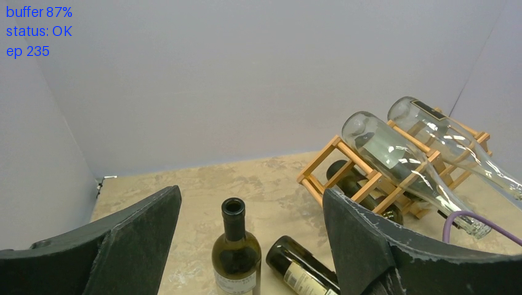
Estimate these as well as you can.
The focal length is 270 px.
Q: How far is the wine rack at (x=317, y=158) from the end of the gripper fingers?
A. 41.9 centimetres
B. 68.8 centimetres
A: A
